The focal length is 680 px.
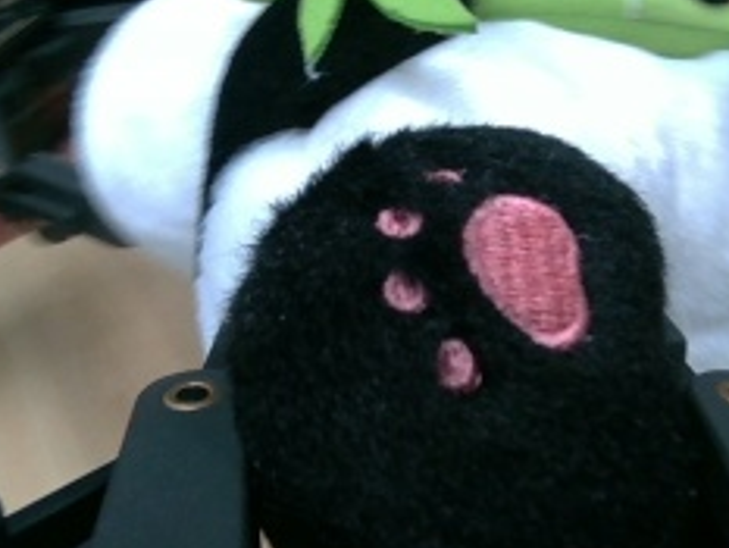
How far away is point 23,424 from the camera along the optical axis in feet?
1.143

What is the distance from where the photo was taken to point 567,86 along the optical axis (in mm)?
100

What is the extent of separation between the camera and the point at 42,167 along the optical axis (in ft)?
0.664

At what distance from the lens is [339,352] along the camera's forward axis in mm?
62

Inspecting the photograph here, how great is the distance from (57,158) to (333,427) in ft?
0.585

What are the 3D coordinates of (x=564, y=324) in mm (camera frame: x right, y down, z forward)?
(18, 4, 60)

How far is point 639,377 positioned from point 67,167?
0.613 ft

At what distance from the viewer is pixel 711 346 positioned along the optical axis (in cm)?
10.1

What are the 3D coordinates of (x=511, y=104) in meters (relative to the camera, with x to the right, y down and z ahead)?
(0.021, -0.024, 0.096)

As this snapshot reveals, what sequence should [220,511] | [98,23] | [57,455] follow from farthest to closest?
[57,455]
[98,23]
[220,511]

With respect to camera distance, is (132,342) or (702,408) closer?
(702,408)

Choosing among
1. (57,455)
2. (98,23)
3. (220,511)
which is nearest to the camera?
(220,511)

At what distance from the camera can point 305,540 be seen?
6.2 cm

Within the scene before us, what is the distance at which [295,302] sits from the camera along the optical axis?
6.5cm

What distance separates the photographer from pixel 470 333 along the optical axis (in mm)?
60

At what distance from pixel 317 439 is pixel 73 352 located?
1.122ft

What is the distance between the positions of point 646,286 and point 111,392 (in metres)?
0.320

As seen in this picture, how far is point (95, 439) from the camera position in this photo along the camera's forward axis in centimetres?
32.5

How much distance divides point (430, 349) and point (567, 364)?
0.47 inches

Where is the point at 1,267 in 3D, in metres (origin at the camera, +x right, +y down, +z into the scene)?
(-0.233, -0.004, 0.439)

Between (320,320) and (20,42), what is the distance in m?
0.233

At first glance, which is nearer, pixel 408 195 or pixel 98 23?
pixel 408 195

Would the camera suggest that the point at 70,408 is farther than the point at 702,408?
Yes
